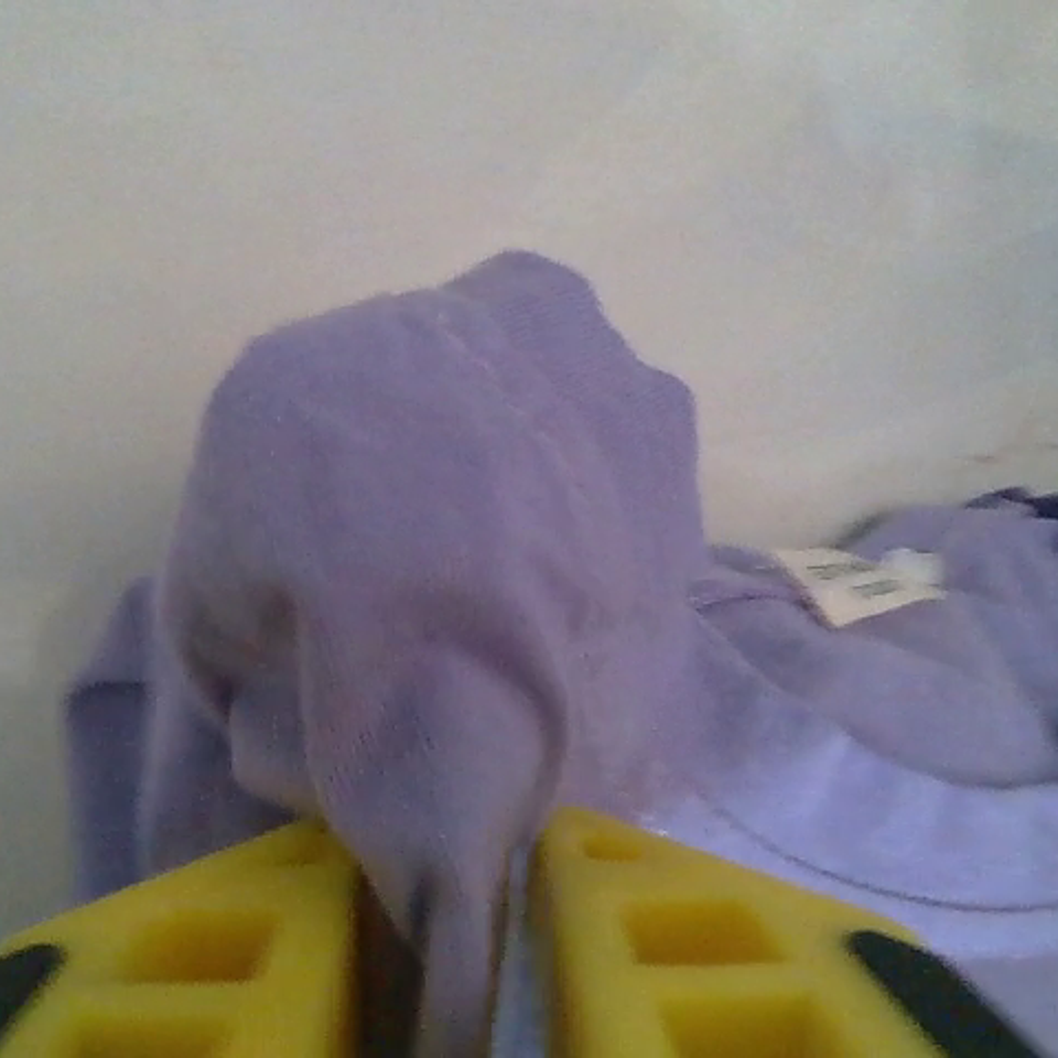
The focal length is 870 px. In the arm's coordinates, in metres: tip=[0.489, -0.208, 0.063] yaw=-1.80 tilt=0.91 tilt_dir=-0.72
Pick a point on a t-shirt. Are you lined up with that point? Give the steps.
T-shirt: pixel (439, 508)
Spot straight below the gripper: (454, 850)
Error right in the picture ~ -0.014 m
Error up in the picture ~ 0.031 m
Picture right, in the arm's axes = (cos(yaw), sin(yaw)) = (cos(-1.80), sin(-1.80)) = (-0.227, -0.974)
Picture up, in the arm's axes = (-sin(yaw), cos(yaw)) = (0.974, -0.227)
Move = error right * picture right + error up * picture up = -0.014 * (-0.227, -0.974) + 0.031 * (0.974, -0.227) = (0.033, 0.007) m
Goal = tip + move = (0.489, -0.208) + (0.033, 0.007) = (0.522, -0.201) m
Distance to move = sqrt(0.033**2 + 0.007**2) = 0.034 m
Lined up (within 0.02 m)? 0.034 >= 0.02, so no
